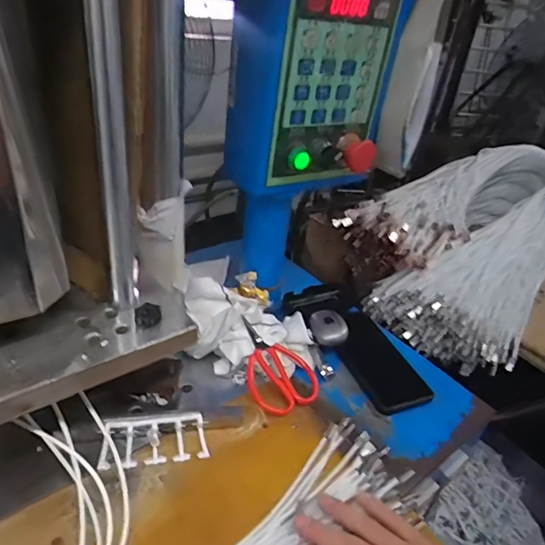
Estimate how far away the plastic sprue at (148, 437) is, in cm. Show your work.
Endpoints: (97, 460), (209, 450)
True size ≈ 10.9 cm
Apparent size = sqrt((209 - 97)^2 + (460 - 450)^2) = 112 px
Focal length ≈ 440 px
Depth = focal length * true size / apparent size = 440 * 10.9 / 112 = 42.8 cm
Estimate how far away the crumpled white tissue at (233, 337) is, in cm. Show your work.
Endpoints: (188, 315), (313, 365)
True size ≈ 16.7 cm
Apparent size = sqrt((313 - 188)^2 + (365 - 315)^2) = 135 px
Depth = focal length * true size / apparent size = 440 * 16.7 / 135 = 54.4 cm
